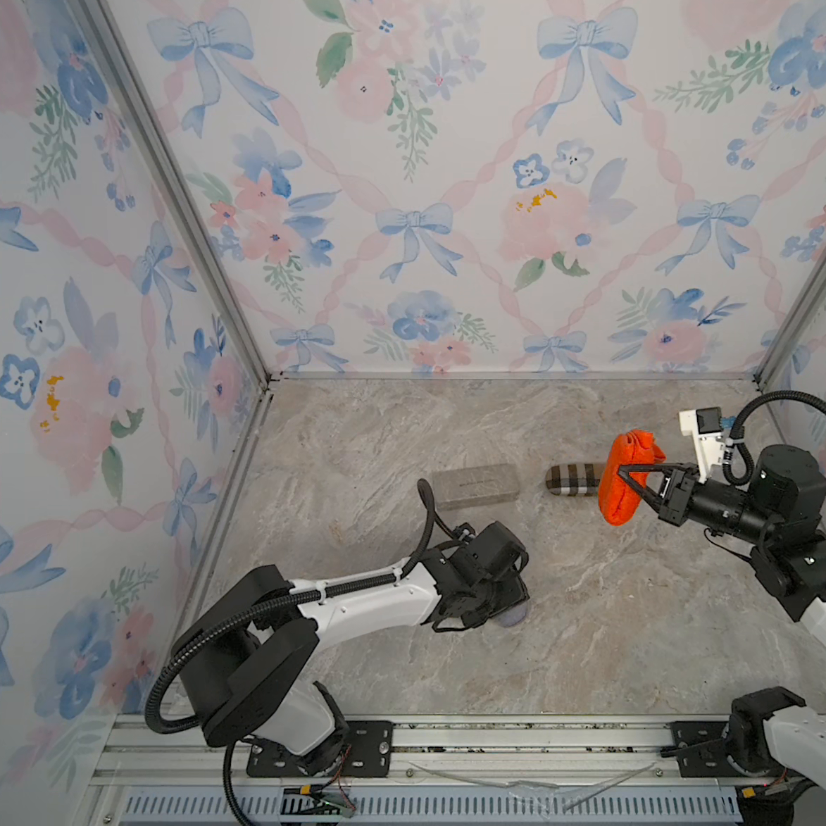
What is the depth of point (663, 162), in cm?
90.1
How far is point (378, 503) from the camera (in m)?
1.021
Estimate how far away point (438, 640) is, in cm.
86.0
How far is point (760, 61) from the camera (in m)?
0.787
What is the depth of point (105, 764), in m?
0.746
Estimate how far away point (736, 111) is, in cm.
84.1
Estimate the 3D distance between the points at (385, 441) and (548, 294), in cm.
46.3
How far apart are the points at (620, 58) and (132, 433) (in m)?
0.933
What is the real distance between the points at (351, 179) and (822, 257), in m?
0.898
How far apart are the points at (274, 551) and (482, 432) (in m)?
0.472
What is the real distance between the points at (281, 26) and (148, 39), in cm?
19.2
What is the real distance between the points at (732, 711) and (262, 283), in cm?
110.0
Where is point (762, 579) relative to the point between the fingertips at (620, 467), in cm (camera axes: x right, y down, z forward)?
11.7, 11.1, -13.9
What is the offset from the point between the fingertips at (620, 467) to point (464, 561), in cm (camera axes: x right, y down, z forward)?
-21.0, 12.0, -2.3
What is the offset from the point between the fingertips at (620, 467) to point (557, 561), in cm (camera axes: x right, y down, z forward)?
-5.1, 18.6, 24.1
